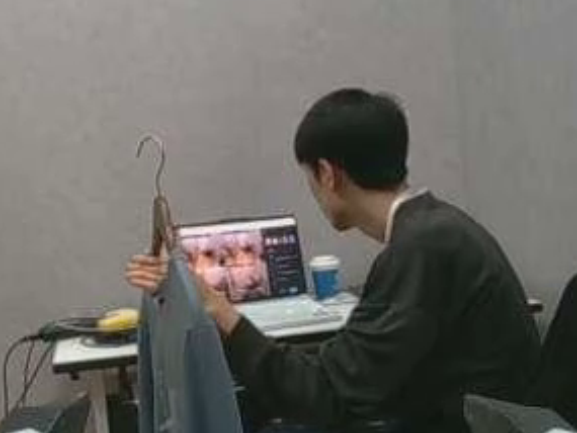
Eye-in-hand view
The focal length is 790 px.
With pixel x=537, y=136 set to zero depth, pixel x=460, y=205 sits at 0.37m.
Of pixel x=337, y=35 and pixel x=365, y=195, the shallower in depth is pixel x=365, y=195.
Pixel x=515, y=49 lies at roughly 2.12m from the camera.
